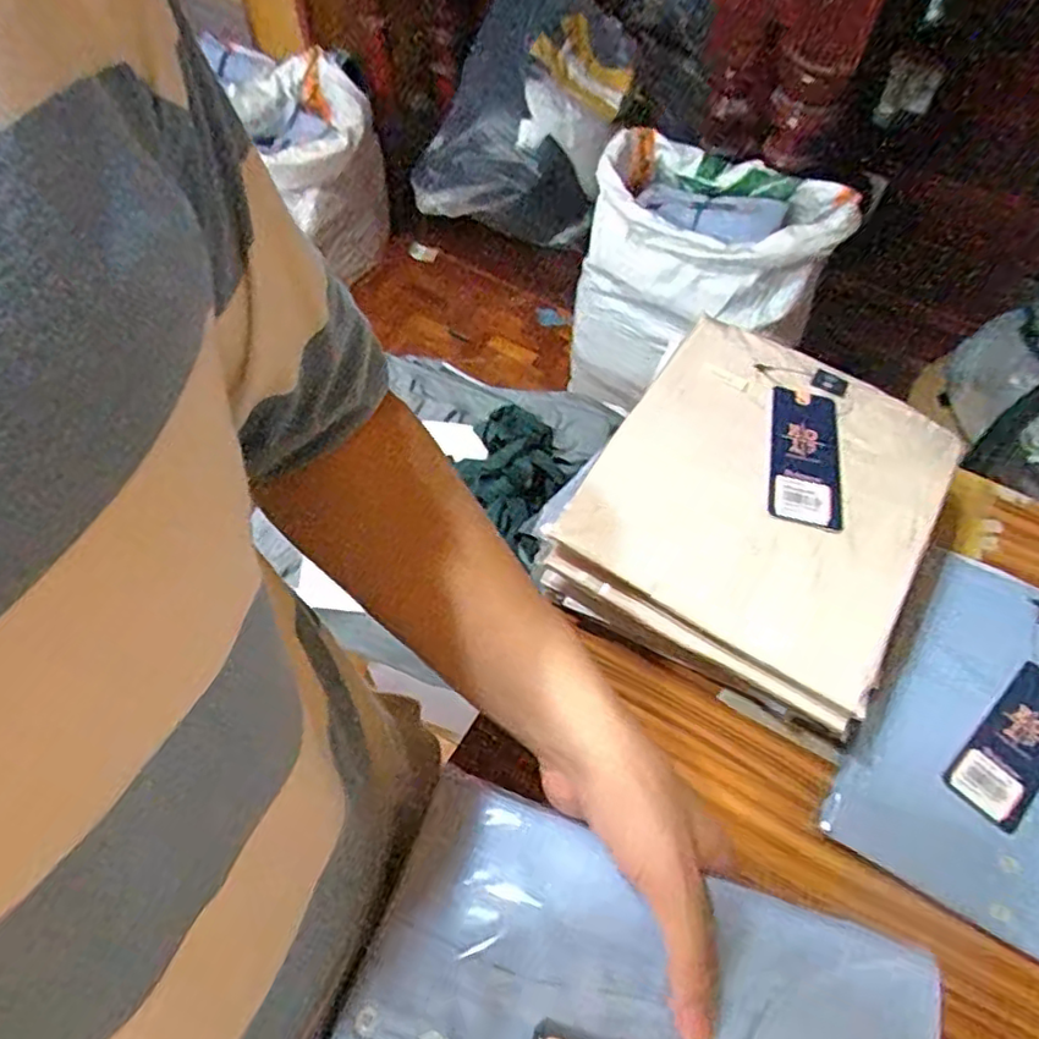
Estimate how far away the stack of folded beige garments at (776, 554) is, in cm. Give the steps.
Endpoints: (546, 527), (875, 688)
Real size ≈ 25.8 cm
Size in the image = √((875 - 546)² + (688 - 527)²) = 366 px
Focal length ≈ 730 px
Depth = focal length · real size / size in the image = 730 · 25.8 / 366 = 51.5 cm
